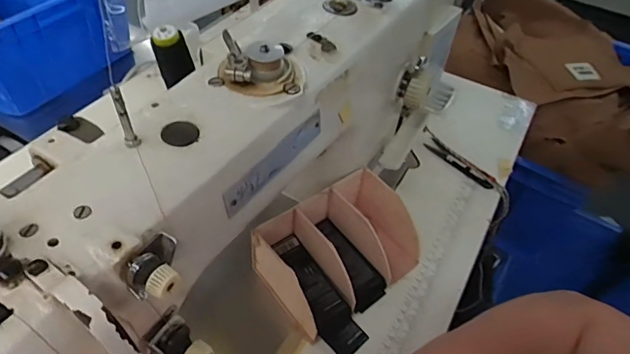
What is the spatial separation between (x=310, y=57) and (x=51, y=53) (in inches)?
35.35

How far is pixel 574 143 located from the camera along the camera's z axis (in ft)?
2.234

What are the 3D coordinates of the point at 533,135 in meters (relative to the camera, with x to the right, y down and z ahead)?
(0.357, -0.067, 0.717)

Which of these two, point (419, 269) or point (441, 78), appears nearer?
point (419, 269)

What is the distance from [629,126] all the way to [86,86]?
43.51 inches

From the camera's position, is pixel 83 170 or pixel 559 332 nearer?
pixel 83 170

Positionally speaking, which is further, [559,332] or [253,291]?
[253,291]

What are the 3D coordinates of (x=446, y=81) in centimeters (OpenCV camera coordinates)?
(20.4, -14.9, 68.3)

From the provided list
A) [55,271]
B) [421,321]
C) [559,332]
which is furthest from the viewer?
[421,321]

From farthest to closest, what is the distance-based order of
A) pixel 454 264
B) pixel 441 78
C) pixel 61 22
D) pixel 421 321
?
pixel 61 22 → pixel 441 78 → pixel 454 264 → pixel 421 321

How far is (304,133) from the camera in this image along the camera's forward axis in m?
0.311

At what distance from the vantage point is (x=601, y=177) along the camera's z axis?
64.5 centimetres

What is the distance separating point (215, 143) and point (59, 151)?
3.44 inches

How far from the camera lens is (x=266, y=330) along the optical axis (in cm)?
45.0

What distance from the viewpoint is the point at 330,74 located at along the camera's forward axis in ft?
1.058

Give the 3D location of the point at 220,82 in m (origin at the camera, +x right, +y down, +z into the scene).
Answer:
(-0.062, -0.063, 0.290)

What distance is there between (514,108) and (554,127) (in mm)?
72

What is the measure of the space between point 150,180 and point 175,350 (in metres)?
0.109

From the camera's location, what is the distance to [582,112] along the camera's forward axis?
0.671 metres

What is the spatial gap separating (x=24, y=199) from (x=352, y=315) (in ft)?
0.984

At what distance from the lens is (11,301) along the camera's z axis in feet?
0.600

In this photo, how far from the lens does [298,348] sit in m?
0.402

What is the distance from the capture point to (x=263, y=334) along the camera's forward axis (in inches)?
17.79
